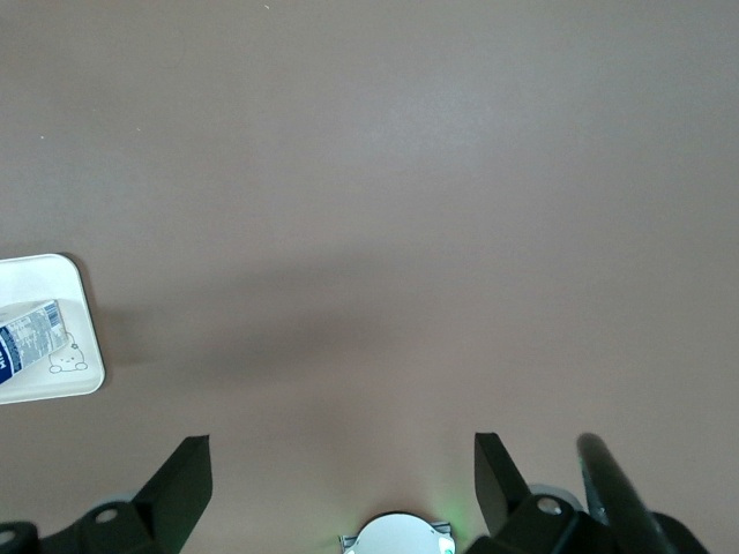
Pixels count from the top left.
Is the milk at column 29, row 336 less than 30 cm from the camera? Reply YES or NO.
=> NO
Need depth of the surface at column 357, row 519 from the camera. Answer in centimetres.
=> The camera is 73.8 cm from the surface at column 357, row 519.
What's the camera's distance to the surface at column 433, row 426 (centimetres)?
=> Around 70.0 cm.
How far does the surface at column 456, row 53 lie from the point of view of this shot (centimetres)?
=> It's about 58.7 cm away.
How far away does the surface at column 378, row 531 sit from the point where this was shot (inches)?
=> Estimated at 28.1 in.
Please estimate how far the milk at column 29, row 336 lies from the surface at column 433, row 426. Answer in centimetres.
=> Close to 58.9 cm.
